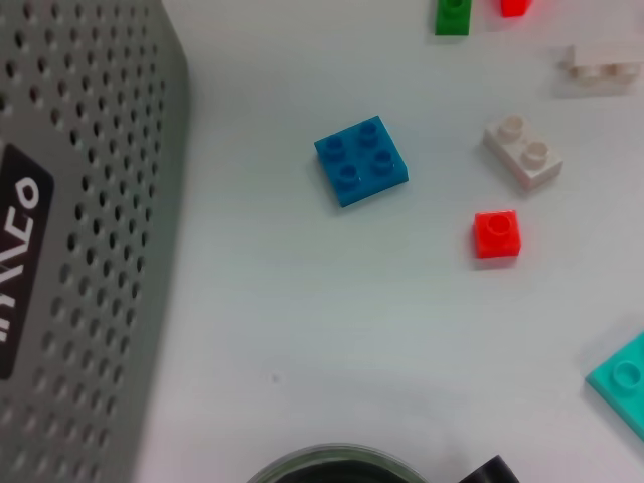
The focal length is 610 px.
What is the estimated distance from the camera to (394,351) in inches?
9.34

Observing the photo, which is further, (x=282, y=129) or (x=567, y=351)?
(x=282, y=129)

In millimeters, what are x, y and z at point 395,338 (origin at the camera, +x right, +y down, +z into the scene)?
(31, 36, 239)

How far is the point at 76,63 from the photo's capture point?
0.19 m

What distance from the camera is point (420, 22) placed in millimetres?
302

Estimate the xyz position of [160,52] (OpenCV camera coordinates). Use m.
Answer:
(-0.066, -0.082, 0.262)

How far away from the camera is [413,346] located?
0.777ft

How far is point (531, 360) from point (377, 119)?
0.12 m

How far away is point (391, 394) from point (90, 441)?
0.11 meters

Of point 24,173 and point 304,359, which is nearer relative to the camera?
point 24,173

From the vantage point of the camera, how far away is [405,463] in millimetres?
219

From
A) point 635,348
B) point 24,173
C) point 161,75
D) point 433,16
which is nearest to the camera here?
point 24,173

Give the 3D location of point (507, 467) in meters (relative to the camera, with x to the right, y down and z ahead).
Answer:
(0.061, 0.070, 0.195)

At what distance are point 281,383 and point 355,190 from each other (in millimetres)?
86

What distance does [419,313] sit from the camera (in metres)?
0.24

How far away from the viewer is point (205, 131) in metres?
0.30

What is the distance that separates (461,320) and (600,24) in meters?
0.16

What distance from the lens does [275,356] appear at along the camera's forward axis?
0.24 meters

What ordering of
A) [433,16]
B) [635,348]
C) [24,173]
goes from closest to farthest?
[24,173] < [635,348] < [433,16]

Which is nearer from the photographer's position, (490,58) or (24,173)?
(24,173)

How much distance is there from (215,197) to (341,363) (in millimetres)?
98

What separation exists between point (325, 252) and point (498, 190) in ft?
0.25

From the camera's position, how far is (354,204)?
0.27m
